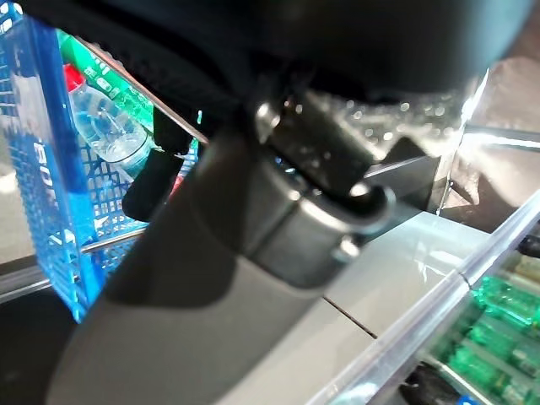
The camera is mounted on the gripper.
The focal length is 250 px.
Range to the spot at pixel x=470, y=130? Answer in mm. It's roughly 1067 millimetres from the lens.
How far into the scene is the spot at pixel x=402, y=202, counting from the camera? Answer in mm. 979 millimetres.
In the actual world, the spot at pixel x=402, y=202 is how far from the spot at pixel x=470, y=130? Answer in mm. Roughly 464 millimetres in a straight line.
